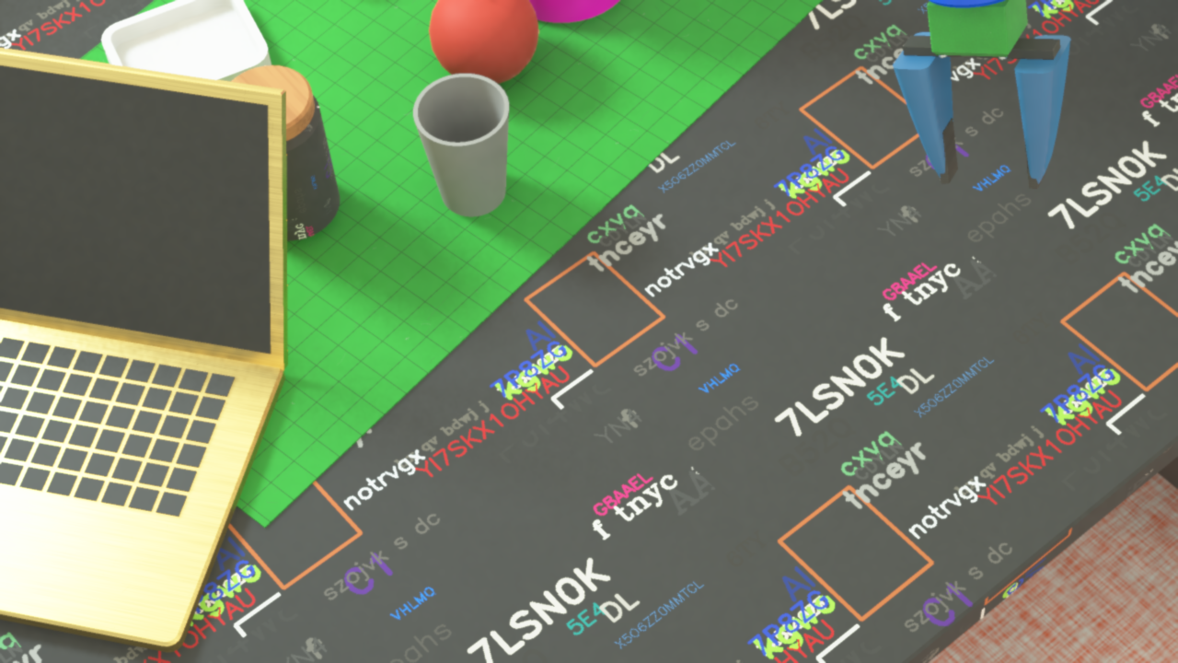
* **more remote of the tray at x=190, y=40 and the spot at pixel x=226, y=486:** the tray at x=190, y=40
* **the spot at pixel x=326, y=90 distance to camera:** 1.7 m
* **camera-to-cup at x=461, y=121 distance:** 1.6 m
